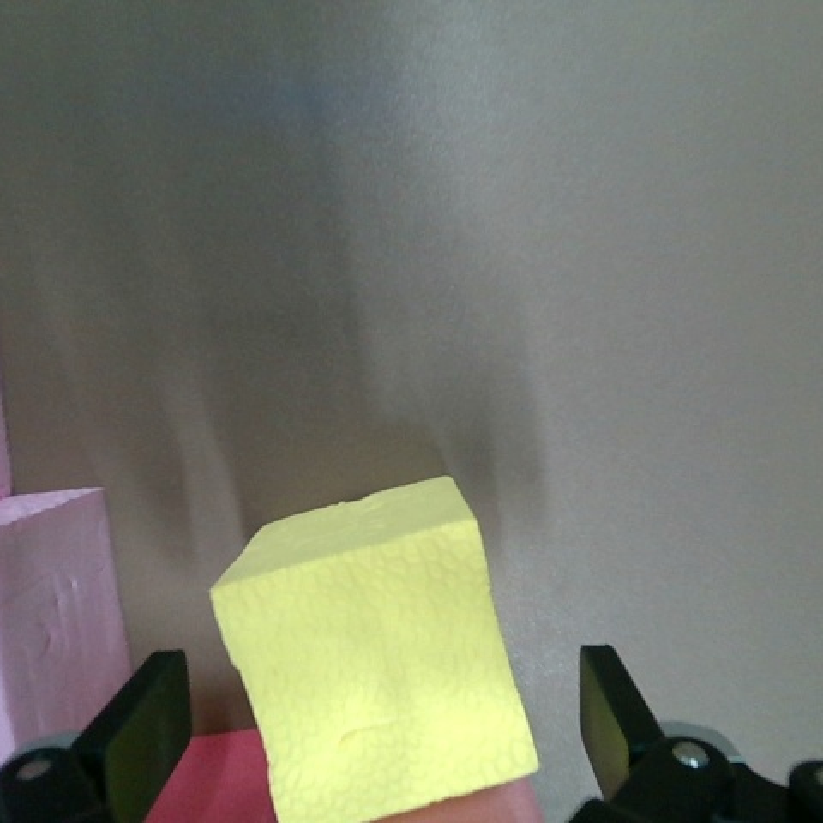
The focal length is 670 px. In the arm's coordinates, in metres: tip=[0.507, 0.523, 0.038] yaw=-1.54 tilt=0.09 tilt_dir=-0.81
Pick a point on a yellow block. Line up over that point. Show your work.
Yellow block: pixel (374, 669)
Where the gripper would land: (385, 655)
Gap right in the picture ≈ -0.003 m
Gap up in the picture ≈ 0.008 m (as if seen from straight overhead; perspective puts the point's pixel below the landing spot)
Picture right, in the arm's axes = (cos(yaw), sin(yaw)) = (cos(-1.54), sin(-1.54)) = (0.031, -1.000)
Picture up, in the arm's axes = (-sin(yaw), cos(yaw)) = (1.000, 0.031)
Move = gap right × picture right + gap up × picture up = -0.003 × (0.031, -1.000) + 0.008 × (1.000, 0.031) = (0.008, 0.003) m
New position = tip + move = (0.507, 0.523) + (0.008, 0.003) = (0.515, 0.526) m
Distance to move = √(0.008² + 0.003²) = 0.009 m
Lined up to begin with (within 0.02 m)? 0.009 < 0.02, so yes
